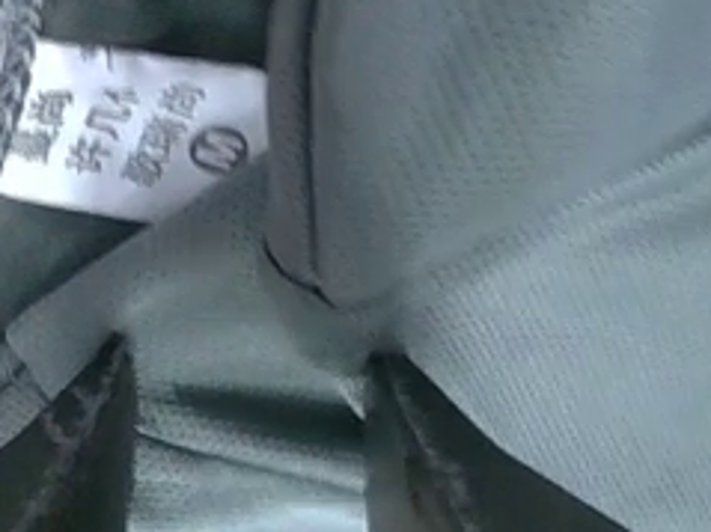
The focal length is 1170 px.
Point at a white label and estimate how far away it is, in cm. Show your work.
Position in the image: (123, 135)
Opposite edges: (22, 120), (261, 154)
Apparent size = sqrt((261 - 22)**2 + (154 - 120)**2) = 241 px
Actual size ~ 2.7 cm
Depth = focal length * actual size / apparent size = 1170 * 2.7 / 241 = 13.1 cm
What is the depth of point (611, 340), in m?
0.15
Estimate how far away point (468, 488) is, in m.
0.10
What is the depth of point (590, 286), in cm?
14.8
